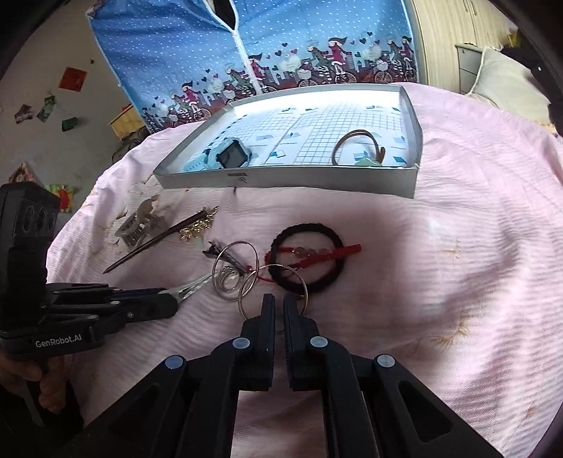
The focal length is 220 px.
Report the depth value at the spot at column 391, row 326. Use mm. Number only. 97
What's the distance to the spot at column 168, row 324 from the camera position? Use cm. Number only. 13.8
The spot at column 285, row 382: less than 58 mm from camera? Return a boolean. False
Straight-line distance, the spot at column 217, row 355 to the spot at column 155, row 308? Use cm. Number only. 9.1
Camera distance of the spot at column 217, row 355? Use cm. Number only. 7.0
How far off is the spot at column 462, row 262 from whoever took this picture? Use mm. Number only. 103
